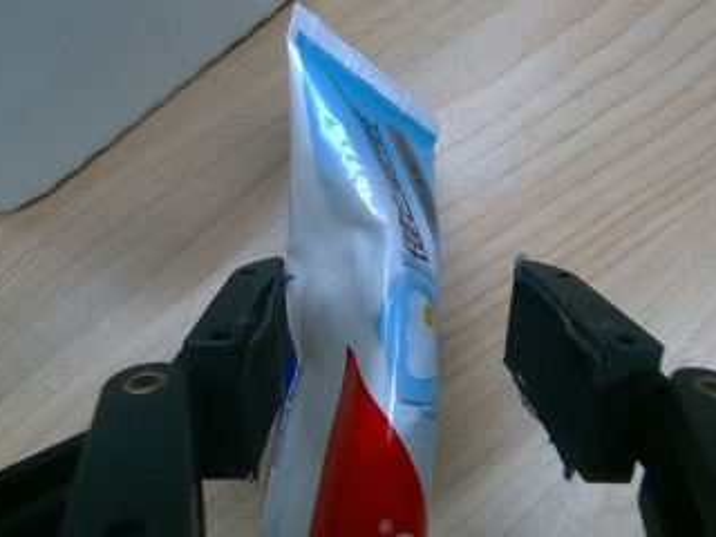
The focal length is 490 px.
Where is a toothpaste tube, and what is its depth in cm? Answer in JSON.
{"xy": [352, 453], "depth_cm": 8.7}
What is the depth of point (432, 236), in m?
0.109
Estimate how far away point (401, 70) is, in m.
0.153
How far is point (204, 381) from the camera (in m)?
0.070
